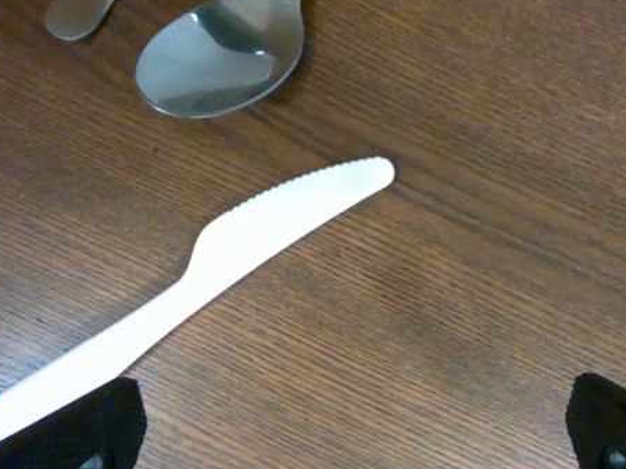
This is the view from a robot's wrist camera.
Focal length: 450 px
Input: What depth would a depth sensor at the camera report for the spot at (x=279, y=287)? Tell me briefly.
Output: Roughly 16.2cm.
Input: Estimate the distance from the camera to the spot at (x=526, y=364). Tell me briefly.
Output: Maybe 15.1cm.
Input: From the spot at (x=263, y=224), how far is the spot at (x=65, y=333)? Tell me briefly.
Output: Close to 8.1cm.
